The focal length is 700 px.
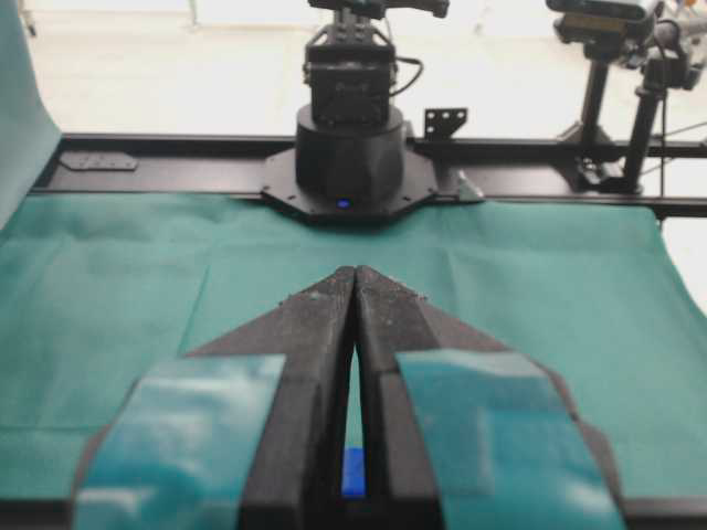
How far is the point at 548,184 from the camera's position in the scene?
0.869 meters

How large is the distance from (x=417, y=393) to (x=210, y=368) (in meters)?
0.029

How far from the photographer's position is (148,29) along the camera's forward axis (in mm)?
3954

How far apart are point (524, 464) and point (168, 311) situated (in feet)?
1.878

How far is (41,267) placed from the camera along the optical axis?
0.688 meters

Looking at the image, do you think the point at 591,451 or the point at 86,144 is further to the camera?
the point at 86,144

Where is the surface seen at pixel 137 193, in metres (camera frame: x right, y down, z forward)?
(-0.234, -0.077, 0.807)

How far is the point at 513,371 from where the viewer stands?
0.099 m

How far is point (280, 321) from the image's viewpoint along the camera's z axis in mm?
123

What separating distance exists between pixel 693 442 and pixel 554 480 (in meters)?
0.488

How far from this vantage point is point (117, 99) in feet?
9.801

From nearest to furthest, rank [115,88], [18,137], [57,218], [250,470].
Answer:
[250,470], [57,218], [18,137], [115,88]

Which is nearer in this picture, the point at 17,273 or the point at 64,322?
the point at 64,322

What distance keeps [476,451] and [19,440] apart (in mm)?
489

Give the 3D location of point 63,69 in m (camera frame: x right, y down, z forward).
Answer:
(-1.325, -0.916, 3.339)

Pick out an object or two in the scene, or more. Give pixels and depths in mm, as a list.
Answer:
- blue block (351,474): 425 mm

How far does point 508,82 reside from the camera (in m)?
3.171

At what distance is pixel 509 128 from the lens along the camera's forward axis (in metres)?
2.725
